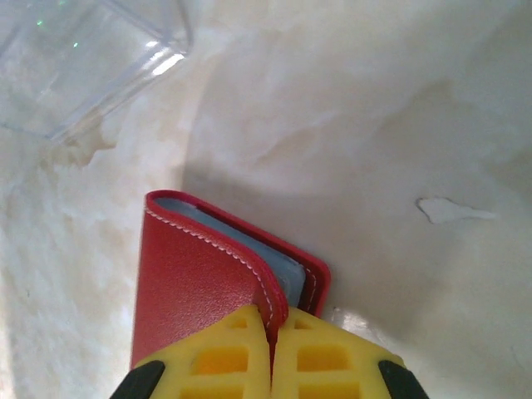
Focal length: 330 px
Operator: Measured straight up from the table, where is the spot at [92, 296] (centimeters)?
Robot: 0.0 cm.
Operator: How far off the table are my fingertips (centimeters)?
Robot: 1.9 cm.
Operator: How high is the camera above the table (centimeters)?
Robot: 9.0 cm.
